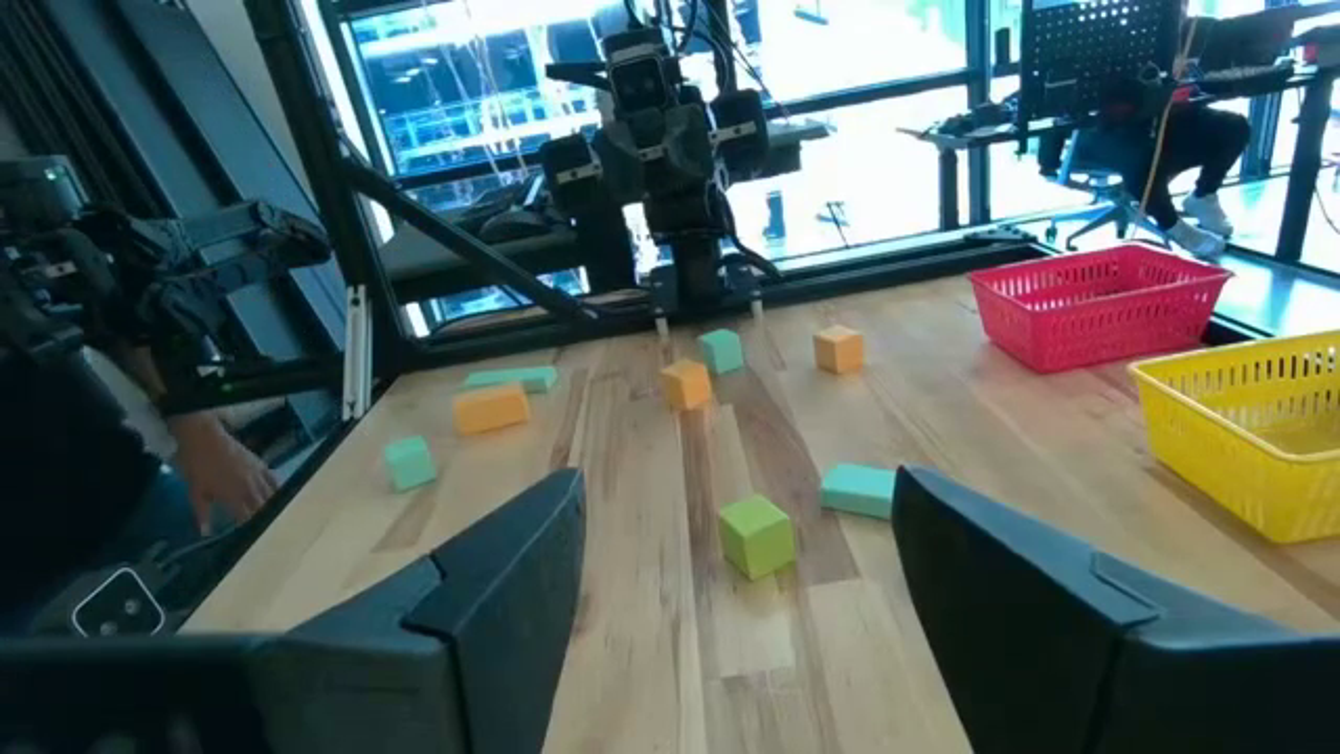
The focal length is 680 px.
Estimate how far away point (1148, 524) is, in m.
0.350
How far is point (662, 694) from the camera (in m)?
0.304
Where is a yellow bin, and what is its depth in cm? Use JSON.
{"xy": [1240, 401], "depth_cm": 39.4}
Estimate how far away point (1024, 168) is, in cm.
335.5
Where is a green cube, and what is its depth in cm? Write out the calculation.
Pixel: (756, 524)
Opposite edges: (743, 499), (770, 572)
Span in pixels = √((770 - 743)² + (572 - 499)²) = 78 px
True span ≈ 4.1 cm
Distance = focal length · true span / span in pixels = 680 · 4.1 / 78 = 35.7 cm
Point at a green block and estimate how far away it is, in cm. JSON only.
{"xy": [859, 484], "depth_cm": 40.1}
